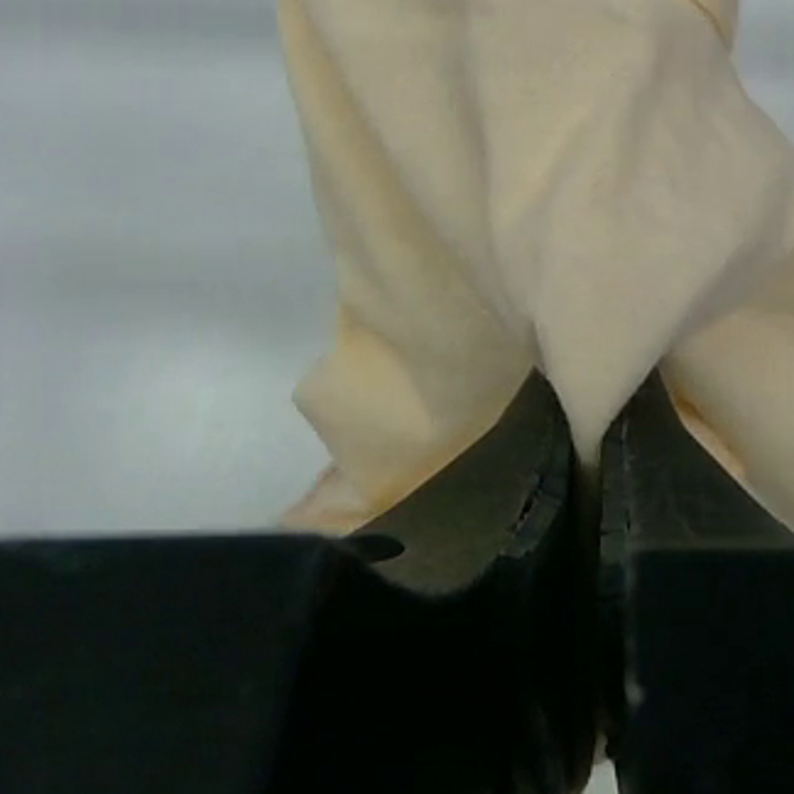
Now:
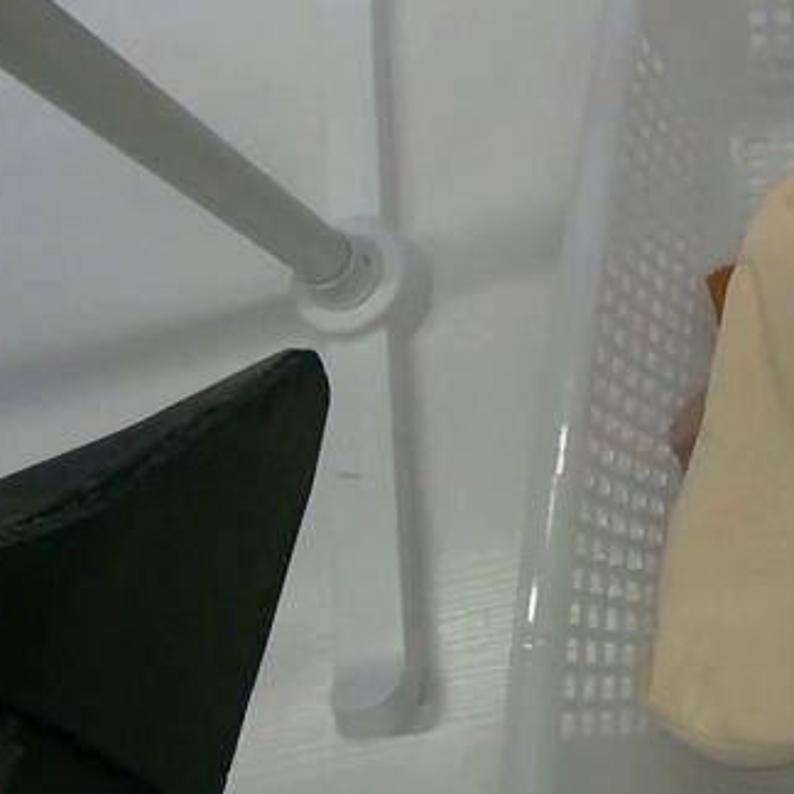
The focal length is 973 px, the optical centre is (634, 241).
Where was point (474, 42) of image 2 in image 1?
out of view
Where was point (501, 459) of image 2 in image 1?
hidden
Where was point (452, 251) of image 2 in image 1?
hidden
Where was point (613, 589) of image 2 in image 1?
out of view
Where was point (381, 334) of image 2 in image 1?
hidden
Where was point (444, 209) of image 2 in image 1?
out of view
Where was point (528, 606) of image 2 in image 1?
out of view
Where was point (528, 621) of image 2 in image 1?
out of view
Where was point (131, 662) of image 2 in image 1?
on the gripper
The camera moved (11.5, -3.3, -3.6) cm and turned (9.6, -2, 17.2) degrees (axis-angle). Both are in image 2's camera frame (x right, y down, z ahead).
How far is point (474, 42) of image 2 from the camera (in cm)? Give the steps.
Match in image 1: out of view, so can't triangulate
Depth by eye ≈ 50.0 cm
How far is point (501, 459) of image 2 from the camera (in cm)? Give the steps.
Match in image 1: hidden, so can't triangulate
Depth by eye ≈ 40.9 cm
